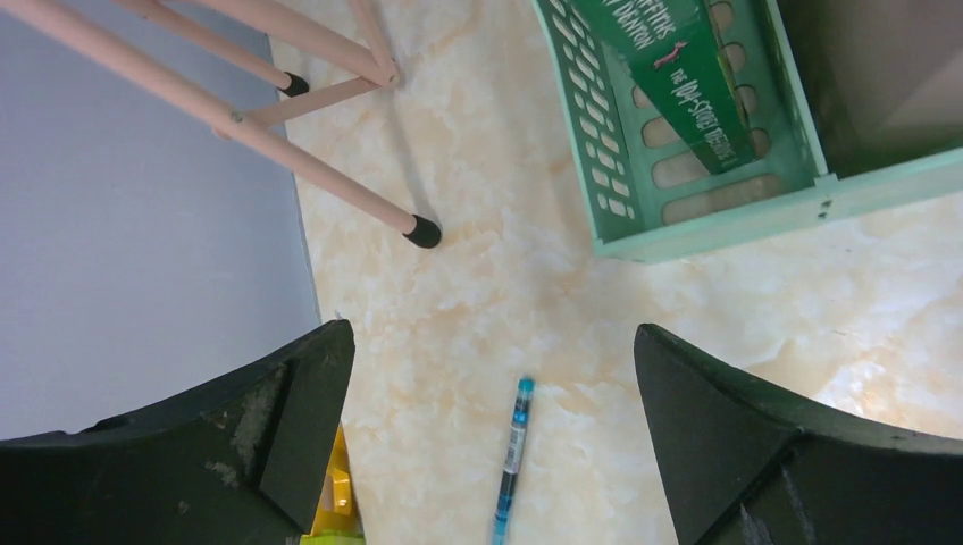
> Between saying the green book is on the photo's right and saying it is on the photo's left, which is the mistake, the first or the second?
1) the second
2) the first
1) the second
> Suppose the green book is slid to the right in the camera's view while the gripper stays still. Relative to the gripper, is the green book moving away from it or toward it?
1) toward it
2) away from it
2) away from it
